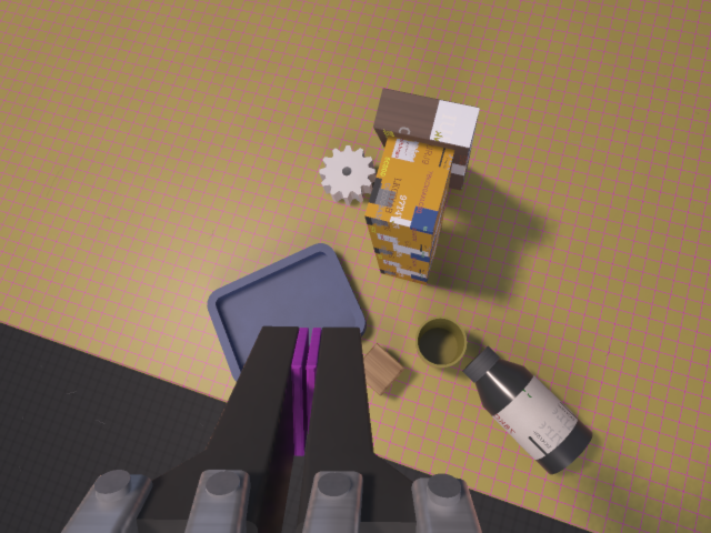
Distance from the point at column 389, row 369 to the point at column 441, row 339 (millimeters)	58 millimetres
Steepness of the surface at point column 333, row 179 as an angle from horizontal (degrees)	1°
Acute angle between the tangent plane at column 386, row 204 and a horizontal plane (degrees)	0°
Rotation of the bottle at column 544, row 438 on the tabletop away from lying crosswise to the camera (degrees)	47°
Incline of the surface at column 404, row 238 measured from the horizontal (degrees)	90°
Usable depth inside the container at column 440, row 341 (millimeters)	50 millimetres
